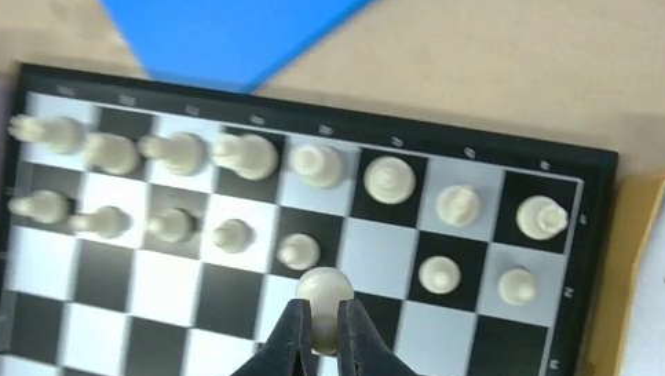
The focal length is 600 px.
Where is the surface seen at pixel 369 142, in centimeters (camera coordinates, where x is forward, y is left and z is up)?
(26.5, -1.6, 1.9)

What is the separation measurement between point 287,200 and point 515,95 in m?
0.113

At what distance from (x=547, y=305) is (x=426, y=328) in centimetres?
5.2

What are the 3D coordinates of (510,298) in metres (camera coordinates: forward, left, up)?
(0.250, -0.075, -0.047)

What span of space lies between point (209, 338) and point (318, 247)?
0.067 meters

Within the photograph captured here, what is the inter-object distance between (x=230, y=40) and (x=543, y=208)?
0.530 feet

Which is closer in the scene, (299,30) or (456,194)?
(456,194)

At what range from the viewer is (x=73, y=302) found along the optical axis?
0.925 ft

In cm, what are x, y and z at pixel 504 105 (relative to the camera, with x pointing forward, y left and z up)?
(27.5, -7.8, 3.7)

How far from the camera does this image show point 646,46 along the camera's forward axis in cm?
26.7

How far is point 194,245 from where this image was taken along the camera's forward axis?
0.900 feet

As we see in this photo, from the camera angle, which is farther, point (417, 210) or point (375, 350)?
point (417, 210)

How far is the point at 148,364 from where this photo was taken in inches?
10.83

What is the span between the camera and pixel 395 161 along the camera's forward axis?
258 millimetres

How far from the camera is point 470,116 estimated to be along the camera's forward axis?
0.276 meters

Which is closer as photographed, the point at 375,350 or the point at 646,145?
the point at 375,350

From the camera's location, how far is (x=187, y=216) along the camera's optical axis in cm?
27.3

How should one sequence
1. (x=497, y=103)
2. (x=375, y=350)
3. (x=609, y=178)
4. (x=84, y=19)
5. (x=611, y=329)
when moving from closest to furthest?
(x=375, y=350) < (x=611, y=329) < (x=609, y=178) < (x=497, y=103) < (x=84, y=19)

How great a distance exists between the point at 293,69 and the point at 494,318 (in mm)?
147

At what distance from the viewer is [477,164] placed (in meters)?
0.258

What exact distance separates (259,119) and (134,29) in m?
0.083

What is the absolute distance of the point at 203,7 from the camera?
29.3 cm

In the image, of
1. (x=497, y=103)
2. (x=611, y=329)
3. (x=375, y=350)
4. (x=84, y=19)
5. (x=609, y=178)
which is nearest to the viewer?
(x=375, y=350)
